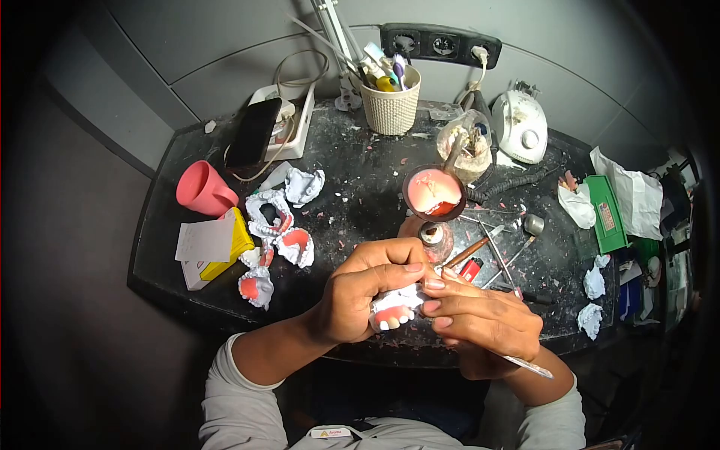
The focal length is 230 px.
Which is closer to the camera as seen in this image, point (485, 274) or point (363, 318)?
point (363, 318)

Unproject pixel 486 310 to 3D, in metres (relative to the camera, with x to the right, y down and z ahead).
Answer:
(0.093, 0.052, 0.139)

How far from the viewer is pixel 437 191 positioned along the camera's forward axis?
0.24 meters

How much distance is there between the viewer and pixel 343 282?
6.74 inches

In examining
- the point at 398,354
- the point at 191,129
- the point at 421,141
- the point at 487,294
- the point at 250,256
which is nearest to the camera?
the point at 487,294

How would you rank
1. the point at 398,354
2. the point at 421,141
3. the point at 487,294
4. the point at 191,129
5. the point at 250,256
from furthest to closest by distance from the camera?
1. the point at 191,129
2. the point at 421,141
3. the point at 250,256
4. the point at 398,354
5. the point at 487,294

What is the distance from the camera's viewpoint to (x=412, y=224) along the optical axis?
29.0cm

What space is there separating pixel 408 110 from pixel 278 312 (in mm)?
392

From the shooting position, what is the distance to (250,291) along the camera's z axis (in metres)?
0.32

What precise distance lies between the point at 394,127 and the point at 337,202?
16.2cm

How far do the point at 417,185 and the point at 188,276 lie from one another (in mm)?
397

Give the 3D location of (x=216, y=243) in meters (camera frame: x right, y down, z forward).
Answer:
(-0.235, 0.011, 0.336)

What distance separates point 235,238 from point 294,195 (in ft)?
0.40

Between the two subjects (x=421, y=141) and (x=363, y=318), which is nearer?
(x=363, y=318)

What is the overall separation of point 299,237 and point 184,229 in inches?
9.74

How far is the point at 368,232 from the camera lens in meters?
0.34

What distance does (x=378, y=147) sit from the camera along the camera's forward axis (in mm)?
384

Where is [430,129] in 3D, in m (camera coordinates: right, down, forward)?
(0.139, -0.203, 0.384)

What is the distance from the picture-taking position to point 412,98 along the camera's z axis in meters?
0.30

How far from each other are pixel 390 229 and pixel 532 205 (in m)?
0.27

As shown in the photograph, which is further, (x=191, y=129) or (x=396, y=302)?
(x=191, y=129)

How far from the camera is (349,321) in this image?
0.17 metres

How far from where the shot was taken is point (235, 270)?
35.3cm
